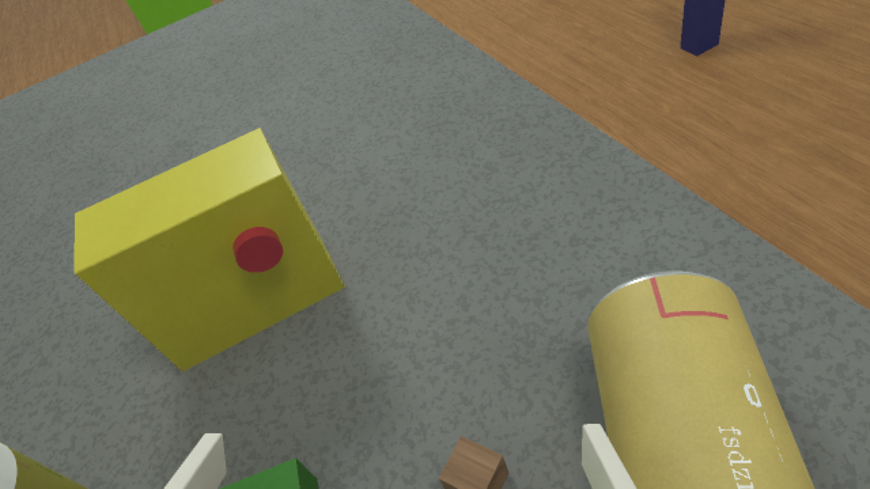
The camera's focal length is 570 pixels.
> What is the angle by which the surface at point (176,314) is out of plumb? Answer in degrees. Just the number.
0
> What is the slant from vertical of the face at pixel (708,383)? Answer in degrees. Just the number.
85
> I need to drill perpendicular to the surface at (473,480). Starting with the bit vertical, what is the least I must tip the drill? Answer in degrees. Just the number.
0
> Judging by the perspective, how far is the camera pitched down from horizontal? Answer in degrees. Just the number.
46
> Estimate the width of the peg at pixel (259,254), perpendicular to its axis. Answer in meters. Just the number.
0.020
